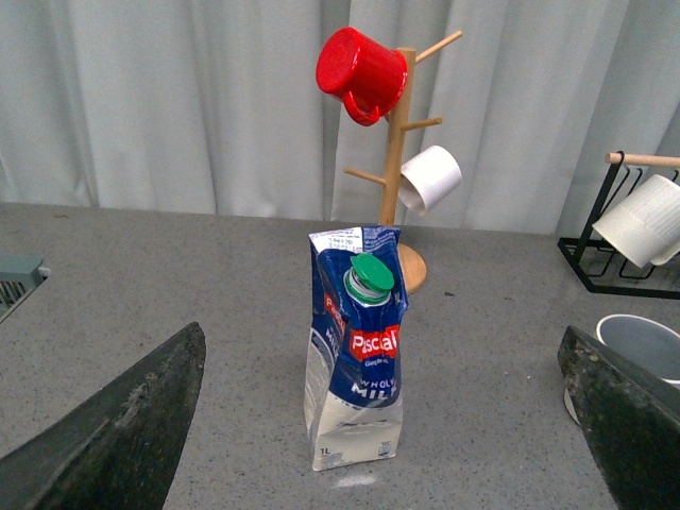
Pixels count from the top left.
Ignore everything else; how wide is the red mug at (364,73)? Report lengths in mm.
I'd put it at 92 millimetres.
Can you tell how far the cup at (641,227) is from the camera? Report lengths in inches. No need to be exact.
Close to 21 inches.
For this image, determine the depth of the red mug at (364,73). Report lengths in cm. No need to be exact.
Around 41 centimetres.
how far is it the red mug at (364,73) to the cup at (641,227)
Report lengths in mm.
About 403 millimetres.
